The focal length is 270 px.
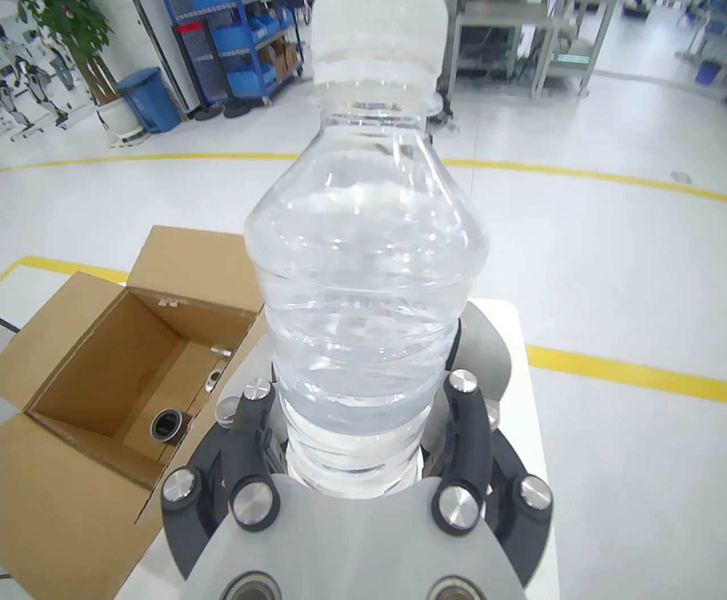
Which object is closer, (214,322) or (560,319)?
(214,322)

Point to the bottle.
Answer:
(364, 256)

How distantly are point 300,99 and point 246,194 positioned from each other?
1981 mm

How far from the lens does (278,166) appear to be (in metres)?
2.223

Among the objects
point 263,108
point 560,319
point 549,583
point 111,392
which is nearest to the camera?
point 549,583

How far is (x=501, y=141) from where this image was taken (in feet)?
6.973

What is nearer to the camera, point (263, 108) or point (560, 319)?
point (560, 319)

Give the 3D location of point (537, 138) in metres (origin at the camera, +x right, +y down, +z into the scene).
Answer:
(1.455, -1.319, 2.107)

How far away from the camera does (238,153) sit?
2449mm

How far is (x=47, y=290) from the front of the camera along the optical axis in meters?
1.590

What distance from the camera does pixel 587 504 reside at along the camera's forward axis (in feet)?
2.707

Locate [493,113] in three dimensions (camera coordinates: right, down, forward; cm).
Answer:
(128.7, -177.5, 246.4)

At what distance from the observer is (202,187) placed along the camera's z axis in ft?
7.021

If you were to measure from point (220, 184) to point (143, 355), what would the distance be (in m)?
2.042

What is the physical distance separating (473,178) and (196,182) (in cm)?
213.3

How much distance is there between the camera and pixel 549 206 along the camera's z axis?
63.10 inches

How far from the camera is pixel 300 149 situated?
7.749ft

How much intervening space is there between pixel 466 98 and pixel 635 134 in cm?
153.4
